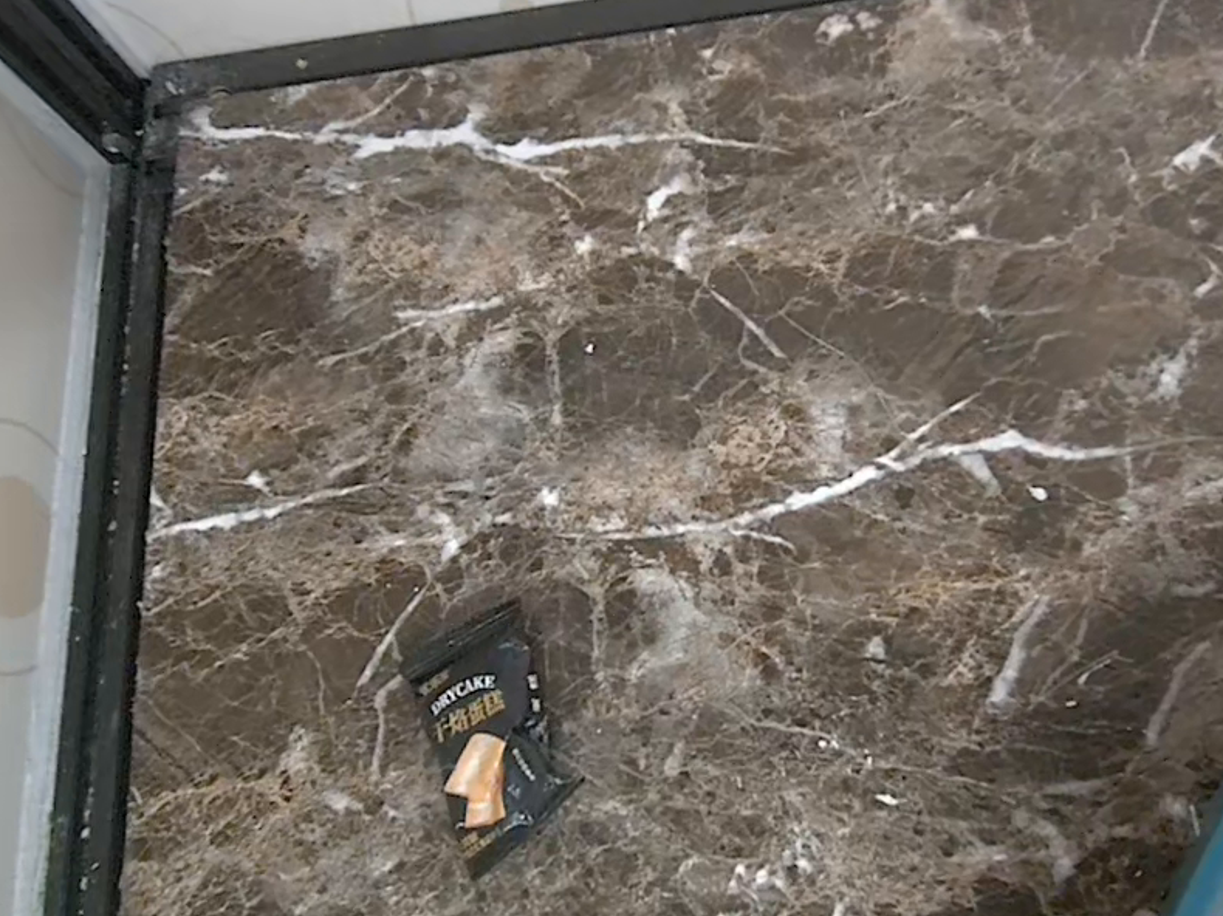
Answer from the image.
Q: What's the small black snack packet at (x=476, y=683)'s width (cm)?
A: 4.4 cm
